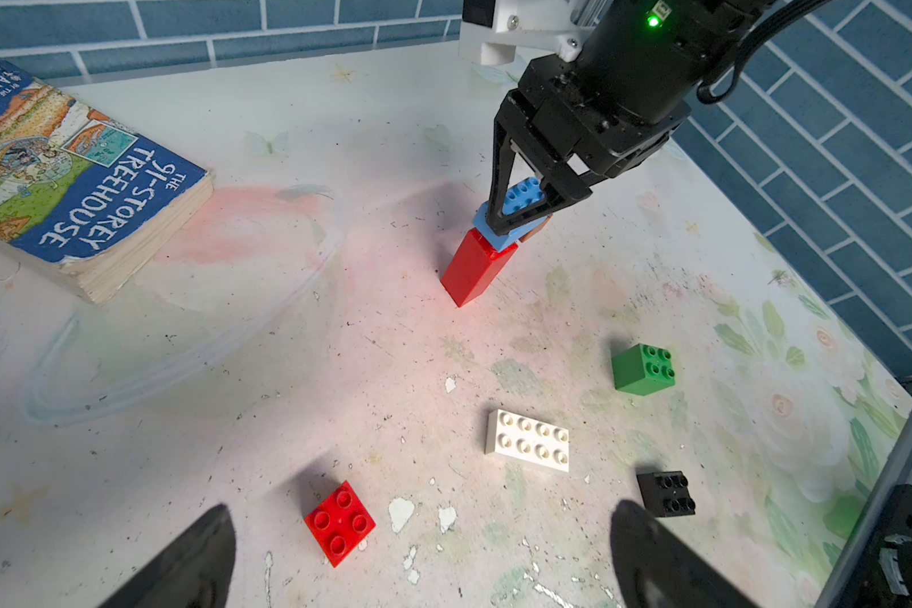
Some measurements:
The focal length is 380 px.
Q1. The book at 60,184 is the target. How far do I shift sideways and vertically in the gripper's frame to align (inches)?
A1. left 10.6, up 1.0

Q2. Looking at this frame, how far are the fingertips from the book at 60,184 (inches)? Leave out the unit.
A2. 13.9

